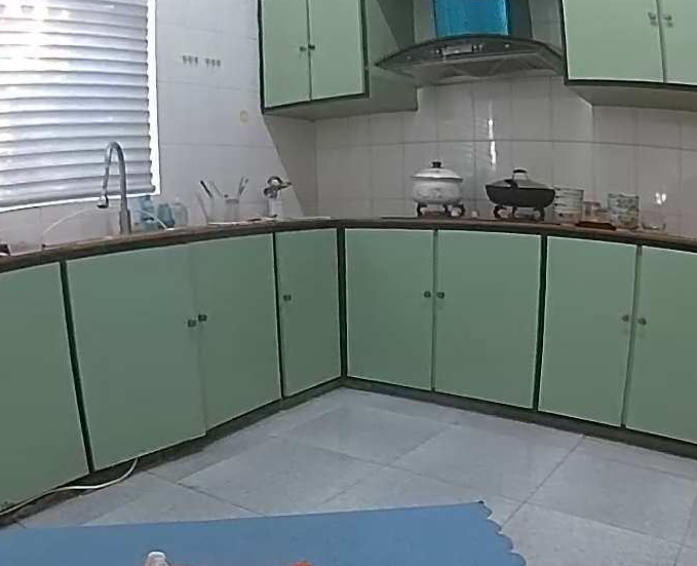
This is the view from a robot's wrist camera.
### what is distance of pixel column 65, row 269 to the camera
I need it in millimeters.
1691 mm

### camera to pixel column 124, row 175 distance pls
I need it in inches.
89.6 in

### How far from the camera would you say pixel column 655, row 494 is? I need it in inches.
65.9 in

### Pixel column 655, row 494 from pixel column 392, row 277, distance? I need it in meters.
1.355 m

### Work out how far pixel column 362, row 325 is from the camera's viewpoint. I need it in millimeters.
2727 mm

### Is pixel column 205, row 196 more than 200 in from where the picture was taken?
No

